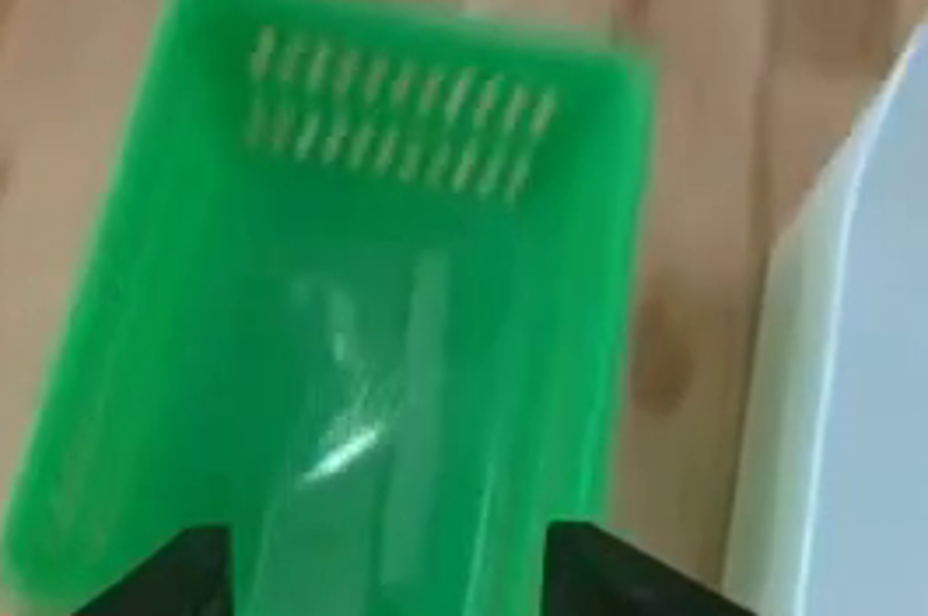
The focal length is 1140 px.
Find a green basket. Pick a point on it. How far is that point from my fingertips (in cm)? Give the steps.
Where the fingertips would meet: pixel (404, 583), depth: about 11.0 cm
Green basket: pixel (334, 379), depth: about 29.8 cm
Forward = object depth - fingertip depth = 29.8 - 11.0 = 18.8 cm
Right of the fingertips: about -0.1 cm
Down from the fingertips: about -2.0 cm
Total distance = sqrt(forward^2 + right^2 + down^2) = sqrt(18.8^2 + (-0.1)^2 + (-2.0)^2) = 18.9 cm
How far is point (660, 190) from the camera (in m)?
0.321
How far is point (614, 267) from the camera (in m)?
0.246
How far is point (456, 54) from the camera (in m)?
0.269
